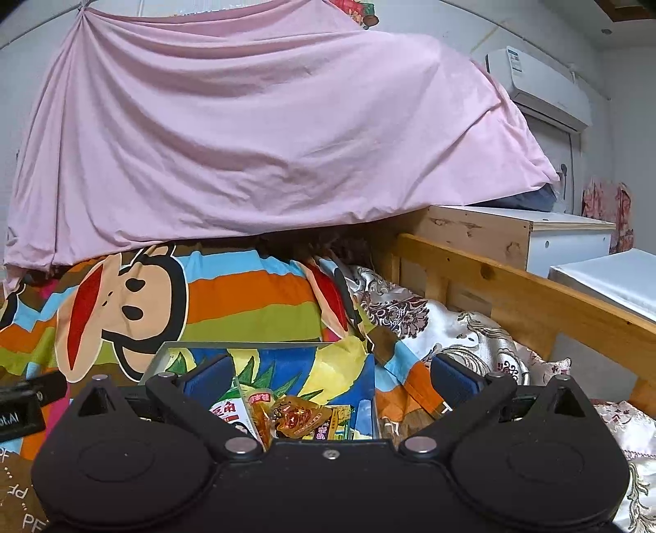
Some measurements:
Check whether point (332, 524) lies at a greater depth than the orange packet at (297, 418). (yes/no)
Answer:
No
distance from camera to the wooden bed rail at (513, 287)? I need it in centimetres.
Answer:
Around 38.4 cm.
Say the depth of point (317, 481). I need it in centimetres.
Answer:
Approximately 4.7 cm.
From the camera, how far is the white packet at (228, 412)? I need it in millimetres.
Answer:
About 350 mm from the camera.
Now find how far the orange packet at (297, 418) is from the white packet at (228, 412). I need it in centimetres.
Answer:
Looks like 9.0 cm.
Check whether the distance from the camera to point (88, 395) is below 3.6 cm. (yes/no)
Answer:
No
